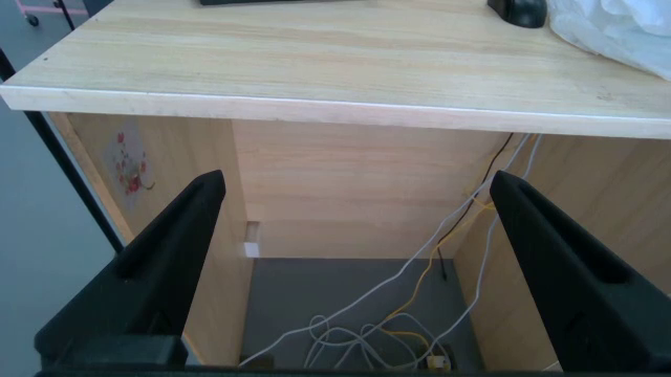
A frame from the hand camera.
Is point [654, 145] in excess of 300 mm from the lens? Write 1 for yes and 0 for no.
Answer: 1
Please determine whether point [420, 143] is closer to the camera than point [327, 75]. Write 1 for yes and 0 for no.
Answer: 0
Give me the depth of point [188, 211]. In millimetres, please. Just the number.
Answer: 105
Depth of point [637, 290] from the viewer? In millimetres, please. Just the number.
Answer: 80
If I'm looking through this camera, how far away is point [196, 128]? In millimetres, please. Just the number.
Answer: 564
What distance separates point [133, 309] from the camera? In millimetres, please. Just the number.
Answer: 73
